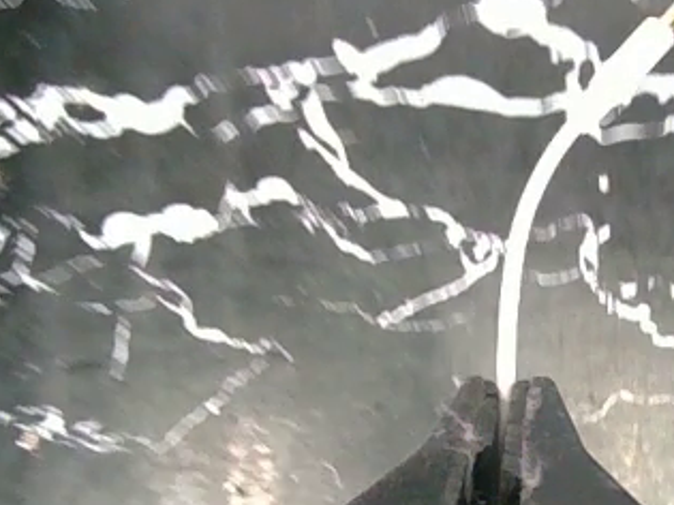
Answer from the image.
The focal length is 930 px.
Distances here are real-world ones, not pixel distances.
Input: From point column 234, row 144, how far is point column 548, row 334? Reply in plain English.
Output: Around 10.4 cm.
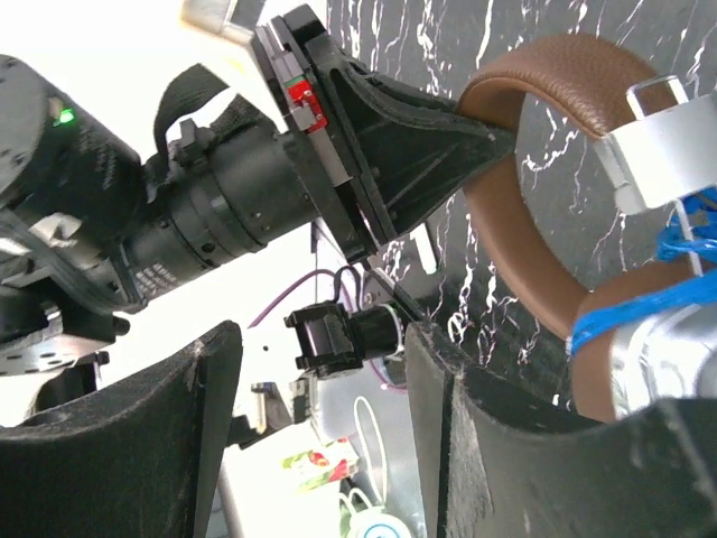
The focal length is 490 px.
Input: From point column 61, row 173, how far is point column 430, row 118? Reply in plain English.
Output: Around 14.6 cm.
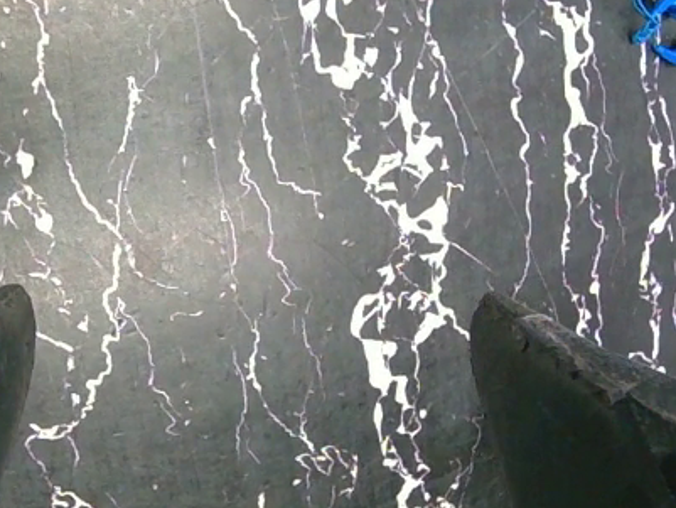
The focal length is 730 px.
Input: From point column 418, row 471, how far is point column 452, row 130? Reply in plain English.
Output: Around 16.9 cm.
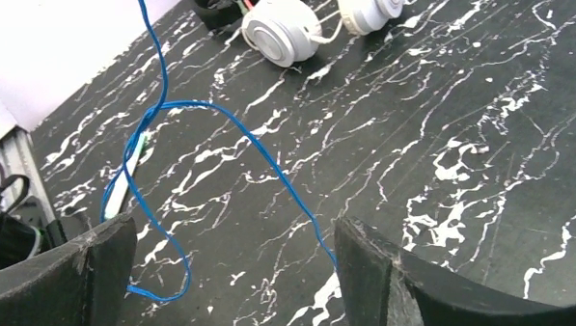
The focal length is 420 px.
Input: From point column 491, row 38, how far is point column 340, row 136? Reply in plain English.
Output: Around 16.9 cm.
